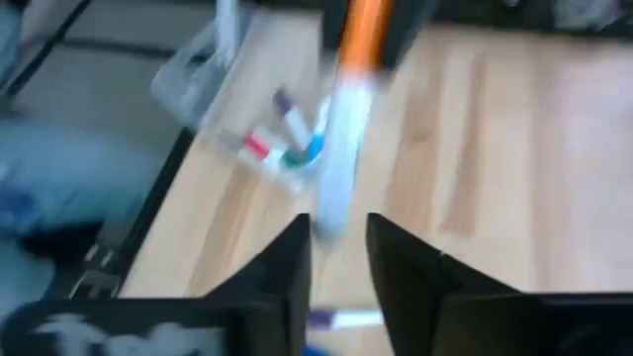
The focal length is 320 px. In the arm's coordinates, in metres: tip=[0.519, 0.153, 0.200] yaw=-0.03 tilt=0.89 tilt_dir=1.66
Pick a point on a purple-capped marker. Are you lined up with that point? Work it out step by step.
Purple-capped marker: pixel (293, 115)
Spot straight below the gripper: (360, 310)
Gap right in the picture ≈ -0.064 m
Gap up in the picture ≈ 0.214 m
Picture right, in the arm's axes = (cos(yaw), sin(yaw)) = (cos(-0.03), sin(-0.03)) = (1.000, -0.030)
Picture up, in the arm's axes = (-sin(yaw), cos(yaw)) = (0.030, 1.000)
Move = gap right * picture right + gap up * picture up = -0.064 * (1.000, -0.030) + 0.214 * (0.030, 1.000) = (-0.058, 0.216) m
New position = tip + move = (0.519, 0.153) + (-0.058, 0.216) = (0.461, 0.369) m
Length of the move = sqrt((-0.058)^2 + 0.216^2) = 0.224 m
Lined up (within 0.02 m)? 0.224 >= 0.02, so no
